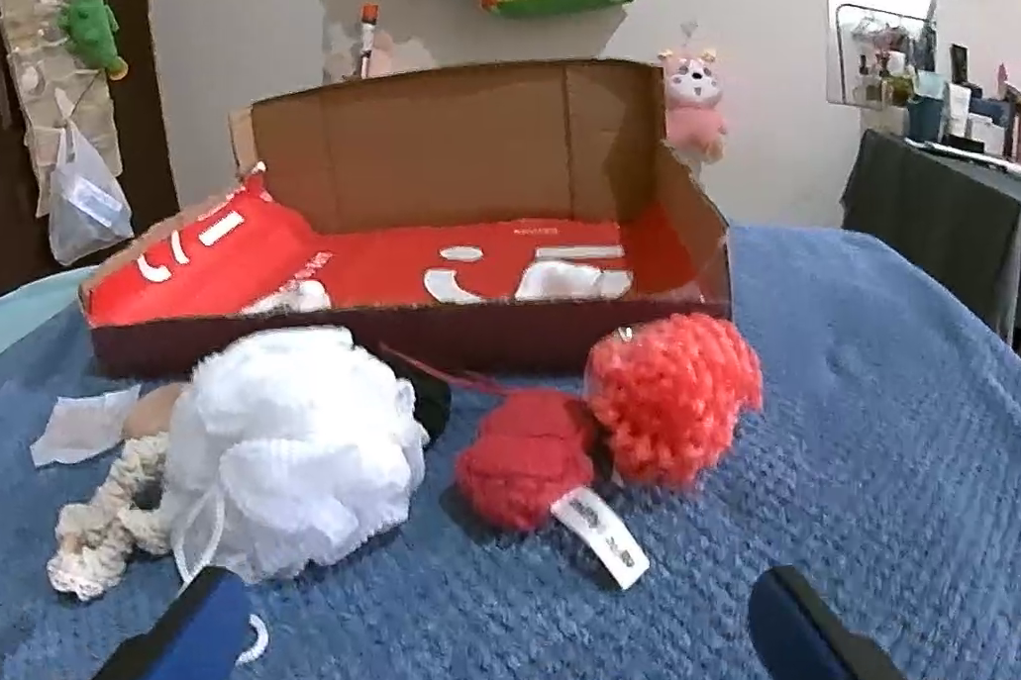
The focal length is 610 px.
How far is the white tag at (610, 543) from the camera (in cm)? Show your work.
Actual size ≈ 3.4 cm
Edge pixels: (566, 495), (641, 576)
Size in the image = sqrt((641 - 566)^2 + (576 - 495)^2) = 110 px
Depth = focal length * actual size / size in the image = 610 * 3.4 / 110 = 18.9 cm
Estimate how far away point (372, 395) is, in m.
0.181
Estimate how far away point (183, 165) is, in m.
1.499
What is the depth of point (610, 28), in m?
1.138
